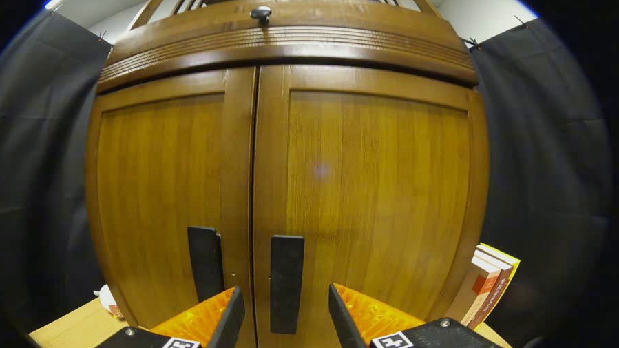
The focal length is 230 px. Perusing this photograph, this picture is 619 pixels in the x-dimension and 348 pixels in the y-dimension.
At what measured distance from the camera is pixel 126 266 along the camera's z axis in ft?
0.761

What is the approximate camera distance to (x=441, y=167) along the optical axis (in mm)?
230

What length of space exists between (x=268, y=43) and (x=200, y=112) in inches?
4.97

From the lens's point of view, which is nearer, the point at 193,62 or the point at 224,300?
the point at 224,300

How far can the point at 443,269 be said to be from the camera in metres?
0.236

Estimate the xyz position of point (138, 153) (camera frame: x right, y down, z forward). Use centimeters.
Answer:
(-22.4, -3.5, 22.5)

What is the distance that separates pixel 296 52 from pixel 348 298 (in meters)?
0.274

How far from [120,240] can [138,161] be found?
0.148 m

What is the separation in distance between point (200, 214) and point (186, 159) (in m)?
0.077

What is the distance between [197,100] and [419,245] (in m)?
0.337

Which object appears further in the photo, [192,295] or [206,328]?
[192,295]

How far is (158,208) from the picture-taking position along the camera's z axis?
0.759 ft

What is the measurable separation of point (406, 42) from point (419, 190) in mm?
218

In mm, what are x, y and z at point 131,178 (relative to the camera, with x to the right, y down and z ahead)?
(-239, 4, 226)

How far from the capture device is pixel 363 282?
9.31 inches

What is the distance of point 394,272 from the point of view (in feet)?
0.775

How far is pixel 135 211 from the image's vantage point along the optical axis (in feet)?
0.752

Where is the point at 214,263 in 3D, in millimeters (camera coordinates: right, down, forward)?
(-101, 110, 203)

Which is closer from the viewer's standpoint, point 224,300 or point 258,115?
point 224,300

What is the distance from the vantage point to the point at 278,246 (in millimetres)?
223

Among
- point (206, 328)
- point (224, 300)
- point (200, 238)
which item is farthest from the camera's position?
point (200, 238)

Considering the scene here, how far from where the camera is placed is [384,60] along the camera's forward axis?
0.729 ft

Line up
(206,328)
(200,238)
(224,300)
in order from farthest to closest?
(200,238) > (224,300) > (206,328)
